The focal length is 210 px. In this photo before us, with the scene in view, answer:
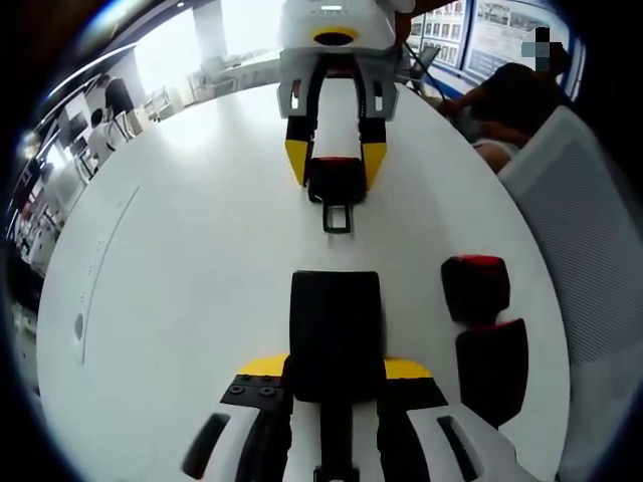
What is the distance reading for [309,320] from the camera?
4.14 inches

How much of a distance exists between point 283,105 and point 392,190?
5.05 inches

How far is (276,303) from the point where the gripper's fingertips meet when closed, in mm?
56

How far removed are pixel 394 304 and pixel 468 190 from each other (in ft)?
0.561

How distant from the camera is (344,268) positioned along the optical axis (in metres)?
0.154

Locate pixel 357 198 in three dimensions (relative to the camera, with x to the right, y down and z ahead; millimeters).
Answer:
(21, -51, 178)

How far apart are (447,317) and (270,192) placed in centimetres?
19.0

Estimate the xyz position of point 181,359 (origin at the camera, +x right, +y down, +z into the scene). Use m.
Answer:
(-0.114, 0.077, 0.116)

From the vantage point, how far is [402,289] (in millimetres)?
145

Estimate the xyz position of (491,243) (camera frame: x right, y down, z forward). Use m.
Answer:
(0.154, -0.014, 0.165)

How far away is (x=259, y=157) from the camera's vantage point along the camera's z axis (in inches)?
9.06

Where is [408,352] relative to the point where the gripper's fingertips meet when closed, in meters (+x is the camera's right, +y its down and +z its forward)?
(0.045, 0.004, 0.007)

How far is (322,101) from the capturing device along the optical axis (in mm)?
331

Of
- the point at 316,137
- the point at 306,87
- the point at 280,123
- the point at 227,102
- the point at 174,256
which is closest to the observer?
the point at 306,87

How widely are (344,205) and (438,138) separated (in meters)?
0.227

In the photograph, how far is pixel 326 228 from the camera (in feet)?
0.536

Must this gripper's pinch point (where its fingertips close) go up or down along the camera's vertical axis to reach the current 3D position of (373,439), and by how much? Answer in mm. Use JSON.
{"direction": "down", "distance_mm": 54}

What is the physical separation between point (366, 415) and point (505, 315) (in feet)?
0.446

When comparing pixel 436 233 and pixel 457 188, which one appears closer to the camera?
pixel 436 233

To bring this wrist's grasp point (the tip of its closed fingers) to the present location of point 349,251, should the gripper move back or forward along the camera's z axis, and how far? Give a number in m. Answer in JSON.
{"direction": "forward", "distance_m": 0.045}

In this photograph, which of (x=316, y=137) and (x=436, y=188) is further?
(x=316, y=137)

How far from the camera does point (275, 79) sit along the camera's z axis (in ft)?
4.992

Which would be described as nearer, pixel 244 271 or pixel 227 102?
pixel 244 271

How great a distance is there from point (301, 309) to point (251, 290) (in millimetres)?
57

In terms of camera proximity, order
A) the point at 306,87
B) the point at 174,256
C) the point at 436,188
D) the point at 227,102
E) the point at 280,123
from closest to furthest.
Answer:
the point at 306,87, the point at 174,256, the point at 436,188, the point at 280,123, the point at 227,102

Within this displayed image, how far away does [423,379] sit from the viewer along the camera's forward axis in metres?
0.074

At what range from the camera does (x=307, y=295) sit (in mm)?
111
